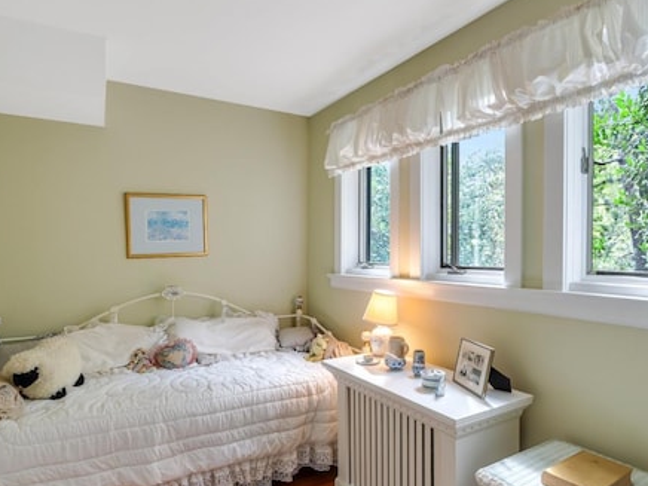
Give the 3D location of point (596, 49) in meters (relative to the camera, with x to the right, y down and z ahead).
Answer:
(0.96, -0.68, 1.45)

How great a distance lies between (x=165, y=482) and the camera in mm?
2130

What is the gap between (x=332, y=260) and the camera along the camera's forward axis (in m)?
3.34

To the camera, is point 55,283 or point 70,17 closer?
point 70,17

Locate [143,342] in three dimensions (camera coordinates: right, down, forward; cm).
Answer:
(-120, 67, 285)

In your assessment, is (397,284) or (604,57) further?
(397,284)

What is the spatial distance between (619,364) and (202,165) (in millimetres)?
2909

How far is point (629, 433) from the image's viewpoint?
1454mm

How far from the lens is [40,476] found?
1896mm

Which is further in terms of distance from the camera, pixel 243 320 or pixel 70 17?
pixel 243 320

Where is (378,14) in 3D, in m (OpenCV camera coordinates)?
(0.27, -1.13, 2.08)

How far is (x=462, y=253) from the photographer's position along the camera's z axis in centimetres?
232

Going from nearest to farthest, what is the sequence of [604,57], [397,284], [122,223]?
[604,57], [397,284], [122,223]

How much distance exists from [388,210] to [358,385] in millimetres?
1264

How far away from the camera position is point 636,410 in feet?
4.71

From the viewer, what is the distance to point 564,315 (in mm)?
1642

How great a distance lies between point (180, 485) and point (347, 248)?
1837mm

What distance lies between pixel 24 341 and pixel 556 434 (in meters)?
3.04

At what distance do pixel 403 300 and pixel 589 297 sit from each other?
111cm

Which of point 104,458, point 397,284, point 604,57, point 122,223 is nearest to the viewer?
point 604,57

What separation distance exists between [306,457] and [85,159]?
245cm

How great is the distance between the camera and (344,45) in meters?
2.41

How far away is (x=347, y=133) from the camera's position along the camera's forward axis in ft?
9.58
